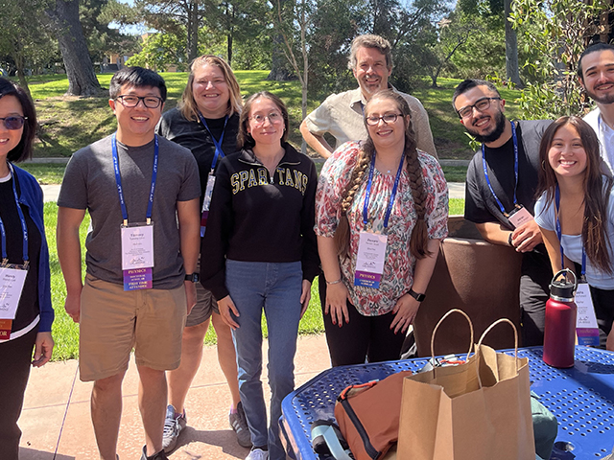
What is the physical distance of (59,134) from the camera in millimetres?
20368

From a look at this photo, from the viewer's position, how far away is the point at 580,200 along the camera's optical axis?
108 inches

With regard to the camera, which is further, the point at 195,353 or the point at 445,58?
the point at 445,58

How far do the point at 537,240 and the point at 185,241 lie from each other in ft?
5.92

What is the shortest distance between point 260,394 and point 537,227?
5.47 ft

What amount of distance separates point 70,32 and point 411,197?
24.1m

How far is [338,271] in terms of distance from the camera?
2.92 meters

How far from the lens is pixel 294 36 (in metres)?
18.0

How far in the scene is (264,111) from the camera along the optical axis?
9.54 feet

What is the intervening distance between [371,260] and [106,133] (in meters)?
18.7

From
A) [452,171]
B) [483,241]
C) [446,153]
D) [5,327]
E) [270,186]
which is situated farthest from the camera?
[446,153]

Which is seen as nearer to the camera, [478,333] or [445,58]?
[478,333]

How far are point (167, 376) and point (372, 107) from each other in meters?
2.10

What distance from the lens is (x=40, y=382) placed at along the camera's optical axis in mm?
4148

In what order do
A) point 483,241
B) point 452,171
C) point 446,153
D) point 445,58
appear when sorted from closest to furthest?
point 483,241, point 452,171, point 446,153, point 445,58

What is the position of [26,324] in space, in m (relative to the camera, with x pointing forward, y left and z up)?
(2.55, 1.19, -0.40)

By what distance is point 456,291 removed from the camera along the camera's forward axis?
347 cm

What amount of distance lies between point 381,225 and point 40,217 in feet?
5.02

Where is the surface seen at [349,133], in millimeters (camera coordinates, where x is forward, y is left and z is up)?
(4125, -299, 673)

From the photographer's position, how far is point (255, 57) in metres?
33.6

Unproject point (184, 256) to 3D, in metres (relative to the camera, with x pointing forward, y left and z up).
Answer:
(3.01, 0.61, -0.13)

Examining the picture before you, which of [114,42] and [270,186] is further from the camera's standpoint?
[114,42]

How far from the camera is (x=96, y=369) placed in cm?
280
